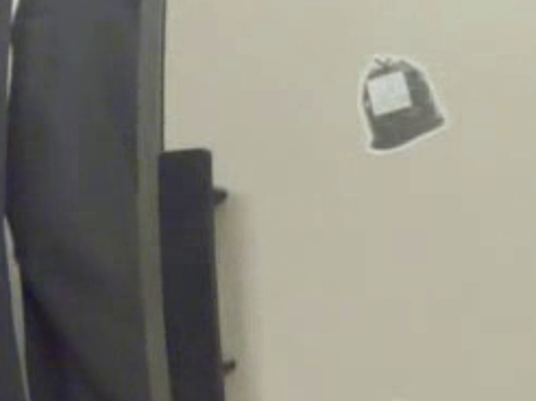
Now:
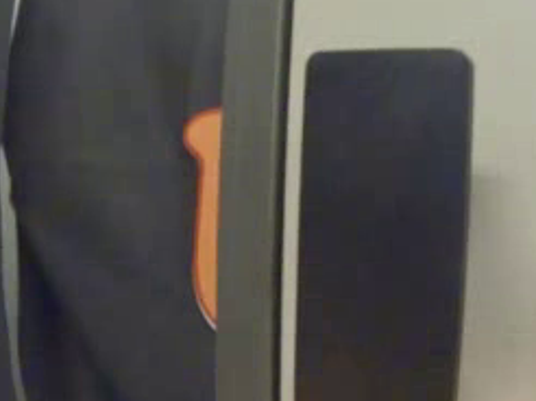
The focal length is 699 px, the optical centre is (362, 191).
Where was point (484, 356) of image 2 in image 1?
[256, 285]
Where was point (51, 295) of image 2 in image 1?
[54, 333]
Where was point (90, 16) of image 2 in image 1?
[67, 103]
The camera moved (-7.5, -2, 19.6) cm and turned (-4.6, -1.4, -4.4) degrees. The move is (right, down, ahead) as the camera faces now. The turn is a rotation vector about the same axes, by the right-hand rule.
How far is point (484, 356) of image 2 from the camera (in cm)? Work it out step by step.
Match in image 1: (256, 285)
Lens distortion: too large to triangulate
Depth by eye ~ 15.3 cm
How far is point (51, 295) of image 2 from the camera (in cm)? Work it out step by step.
Match in image 1: (54, 333)
Lens distortion: too large to triangulate
Depth by eye ~ 82.9 cm
